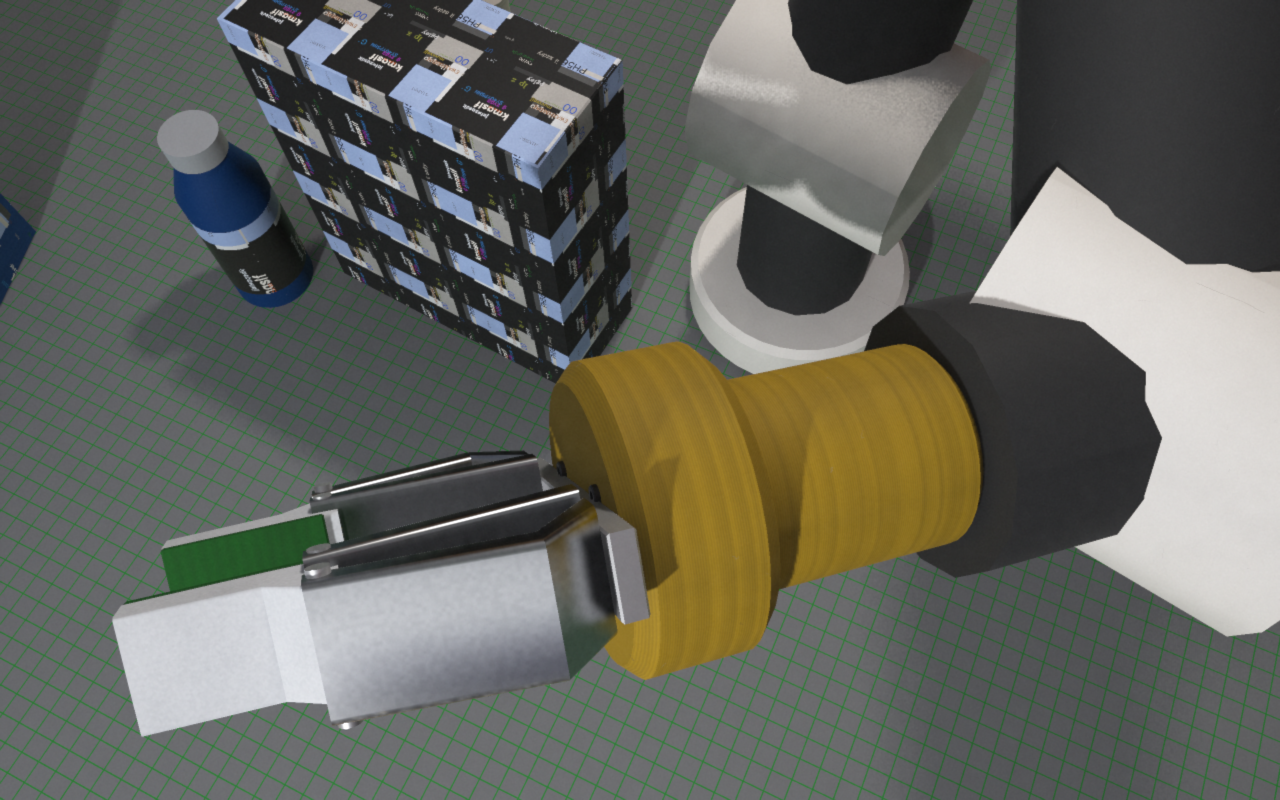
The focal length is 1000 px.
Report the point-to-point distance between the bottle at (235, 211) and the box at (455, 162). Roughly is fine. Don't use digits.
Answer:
One hundred sixty-four millimetres
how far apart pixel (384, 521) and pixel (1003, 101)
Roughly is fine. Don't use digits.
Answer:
Five hundred sixty-three millimetres
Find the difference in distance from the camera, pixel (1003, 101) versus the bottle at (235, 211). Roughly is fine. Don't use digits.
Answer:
One hundred forty-one millimetres
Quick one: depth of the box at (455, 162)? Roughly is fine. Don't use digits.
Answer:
Four hundred twenty-six millimetres
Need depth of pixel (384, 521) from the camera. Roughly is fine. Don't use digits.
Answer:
Two hundred forty-eight millimetres
